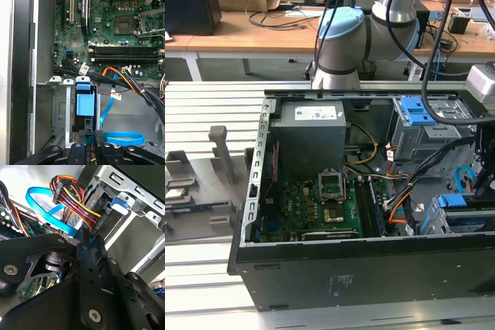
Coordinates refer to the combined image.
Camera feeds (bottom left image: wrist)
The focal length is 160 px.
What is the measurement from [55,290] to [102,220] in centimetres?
9.6

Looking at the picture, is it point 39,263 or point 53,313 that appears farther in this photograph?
point 39,263

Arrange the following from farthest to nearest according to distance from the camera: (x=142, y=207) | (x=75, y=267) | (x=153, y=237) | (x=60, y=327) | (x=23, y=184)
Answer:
(x=23, y=184) → (x=153, y=237) → (x=142, y=207) → (x=75, y=267) → (x=60, y=327)

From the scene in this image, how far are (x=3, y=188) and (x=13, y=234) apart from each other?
0.327ft

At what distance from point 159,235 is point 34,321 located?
0.517ft

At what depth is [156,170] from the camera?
0.378 feet

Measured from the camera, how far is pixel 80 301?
67 mm

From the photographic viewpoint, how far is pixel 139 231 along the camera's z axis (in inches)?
8.98

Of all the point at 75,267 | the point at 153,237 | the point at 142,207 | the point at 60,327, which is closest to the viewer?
the point at 60,327

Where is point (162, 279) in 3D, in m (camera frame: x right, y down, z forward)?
(0.222, 0.089, 0.435)

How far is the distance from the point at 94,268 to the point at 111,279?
16 mm

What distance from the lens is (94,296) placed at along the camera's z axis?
7.3 centimetres

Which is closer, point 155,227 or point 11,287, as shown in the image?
point 11,287

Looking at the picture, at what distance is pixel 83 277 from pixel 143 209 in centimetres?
10.6

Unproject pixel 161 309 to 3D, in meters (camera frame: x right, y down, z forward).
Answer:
(0.047, 0.037, 0.092)

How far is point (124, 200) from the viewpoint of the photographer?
0.468ft

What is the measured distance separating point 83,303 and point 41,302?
1.8 cm

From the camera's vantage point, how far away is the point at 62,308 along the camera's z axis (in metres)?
0.067

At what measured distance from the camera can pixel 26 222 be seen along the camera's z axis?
24.7 centimetres

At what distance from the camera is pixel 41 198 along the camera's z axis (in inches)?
11.44

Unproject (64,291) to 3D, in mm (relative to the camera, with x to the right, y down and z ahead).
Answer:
(-9, 22, 77)

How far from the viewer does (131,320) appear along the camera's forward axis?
0.226ft

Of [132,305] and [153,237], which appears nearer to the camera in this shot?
[132,305]
